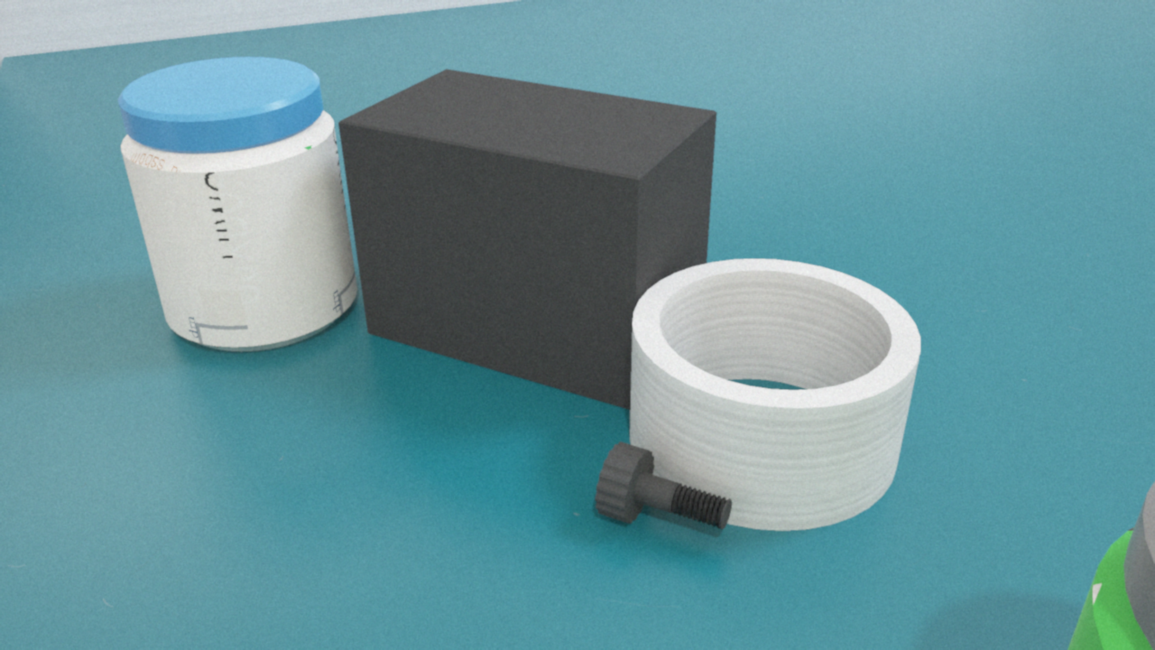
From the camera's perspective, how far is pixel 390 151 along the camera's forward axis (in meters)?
0.363

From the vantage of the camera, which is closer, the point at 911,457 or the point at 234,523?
the point at 234,523

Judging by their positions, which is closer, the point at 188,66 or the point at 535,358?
the point at 535,358

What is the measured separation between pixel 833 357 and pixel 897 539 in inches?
3.08

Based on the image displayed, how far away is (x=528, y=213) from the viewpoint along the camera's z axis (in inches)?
13.67

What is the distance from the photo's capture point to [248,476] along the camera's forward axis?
339 mm

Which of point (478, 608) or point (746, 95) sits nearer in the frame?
point (478, 608)

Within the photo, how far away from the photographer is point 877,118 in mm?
635

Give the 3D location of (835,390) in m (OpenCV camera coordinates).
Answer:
(0.077, 0.020, 0.296)

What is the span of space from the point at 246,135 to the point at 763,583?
0.238 m

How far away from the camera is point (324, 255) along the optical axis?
40.0cm

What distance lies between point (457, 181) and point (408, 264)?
0.048m

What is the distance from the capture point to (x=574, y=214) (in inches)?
13.31

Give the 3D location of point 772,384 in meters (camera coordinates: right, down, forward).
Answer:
(0.076, 0.023, 0.383)

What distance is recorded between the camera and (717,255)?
0.475 meters

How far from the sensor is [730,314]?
37.0 cm

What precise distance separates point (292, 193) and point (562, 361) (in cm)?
12.1
